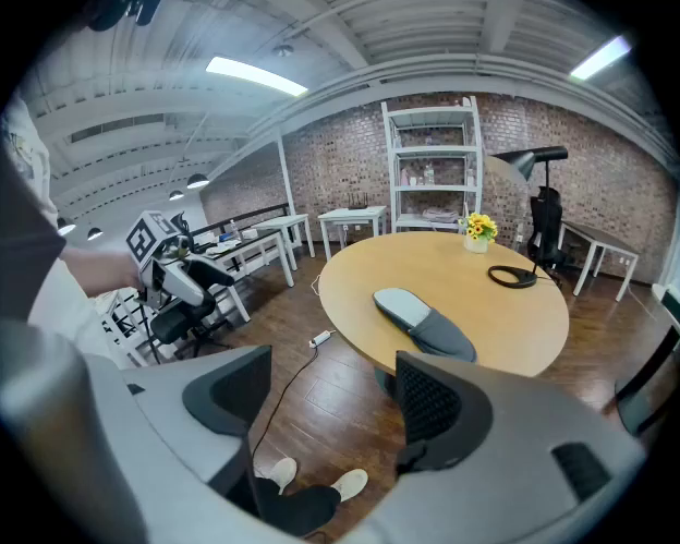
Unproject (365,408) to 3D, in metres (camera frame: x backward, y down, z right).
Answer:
(-0.836, 0.838, 0.159)

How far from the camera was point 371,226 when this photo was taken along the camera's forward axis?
2963 millimetres

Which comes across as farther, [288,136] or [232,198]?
[232,198]

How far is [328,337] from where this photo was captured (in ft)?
4.498

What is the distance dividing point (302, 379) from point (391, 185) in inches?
87.27

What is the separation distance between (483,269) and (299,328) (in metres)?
1.484

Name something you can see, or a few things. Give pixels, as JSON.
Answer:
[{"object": "slipper", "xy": [424, 321]}]

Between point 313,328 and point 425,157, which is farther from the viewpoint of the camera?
point 425,157

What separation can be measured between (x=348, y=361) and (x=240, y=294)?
187.1cm

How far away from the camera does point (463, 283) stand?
0.513 m

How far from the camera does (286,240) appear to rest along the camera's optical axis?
2464 millimetres

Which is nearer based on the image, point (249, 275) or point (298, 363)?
point (298, 363)

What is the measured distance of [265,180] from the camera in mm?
3557

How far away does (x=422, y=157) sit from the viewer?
2012 millimetres

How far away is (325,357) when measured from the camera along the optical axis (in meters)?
1.214

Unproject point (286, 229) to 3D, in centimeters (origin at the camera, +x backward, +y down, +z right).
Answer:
(-236.2, -64.1, -81.1)

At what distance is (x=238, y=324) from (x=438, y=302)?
1.935m

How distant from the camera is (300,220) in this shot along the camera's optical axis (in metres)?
2.576
